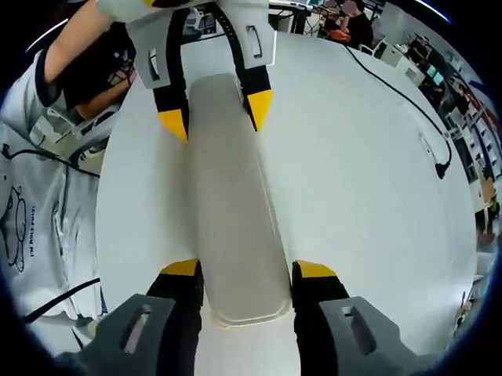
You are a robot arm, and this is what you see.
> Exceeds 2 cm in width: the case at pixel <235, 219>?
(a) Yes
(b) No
a
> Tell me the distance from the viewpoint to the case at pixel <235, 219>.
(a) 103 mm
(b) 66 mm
a
